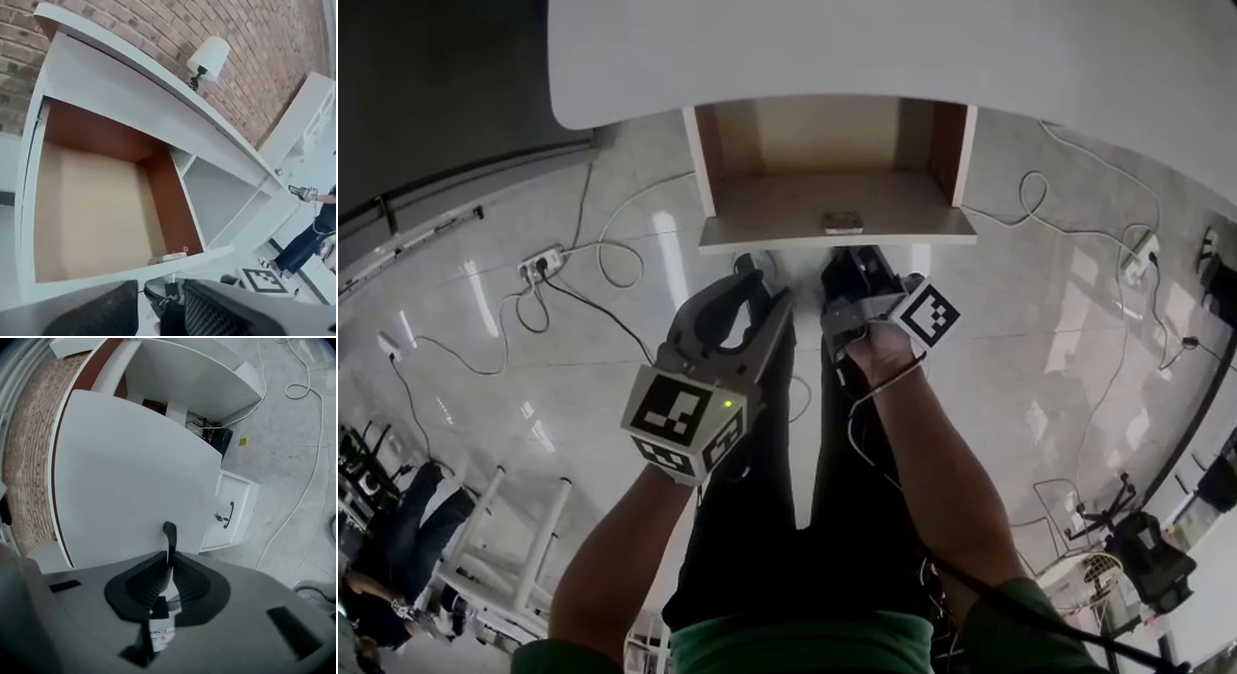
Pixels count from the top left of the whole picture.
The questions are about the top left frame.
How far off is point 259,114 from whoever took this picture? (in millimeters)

1406

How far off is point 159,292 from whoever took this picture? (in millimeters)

194

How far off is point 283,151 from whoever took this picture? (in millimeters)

1446

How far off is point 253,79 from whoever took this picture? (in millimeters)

1132

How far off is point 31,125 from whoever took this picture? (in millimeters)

191

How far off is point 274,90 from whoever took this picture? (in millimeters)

1334

